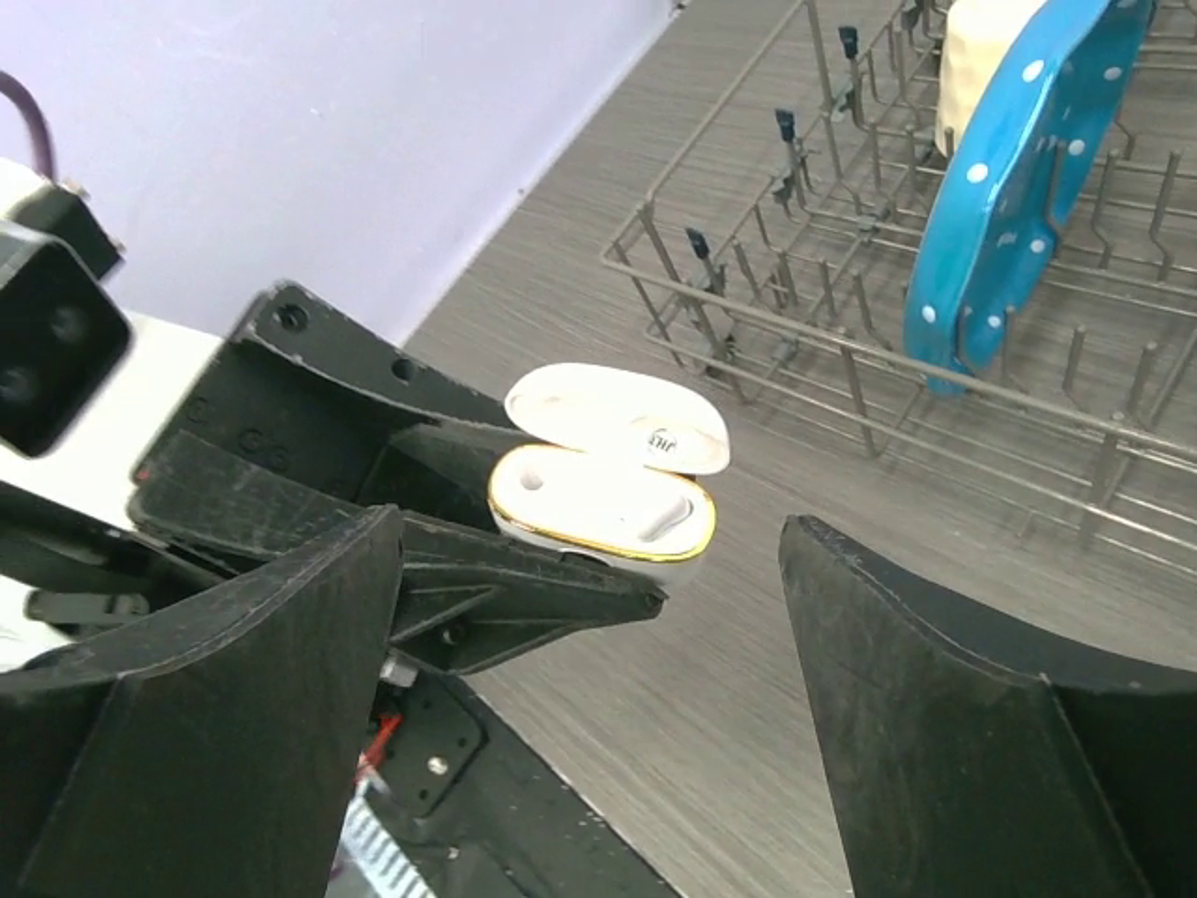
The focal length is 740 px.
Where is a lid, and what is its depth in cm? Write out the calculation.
Position in the image: (612, 412)
Opposite edges: (514, 389), (728, 441)
Apparent size = √((728 − 514)² + (441 − 389)²) = 220 px
Physical size ≈ 5.1 cm
Distance = focal length × physical size ÷ apparent size = 740 × 5.1 ÷ 220 = 17.2 cm
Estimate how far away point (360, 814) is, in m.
0.476
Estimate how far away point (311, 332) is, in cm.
19.2
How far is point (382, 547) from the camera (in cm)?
14.0
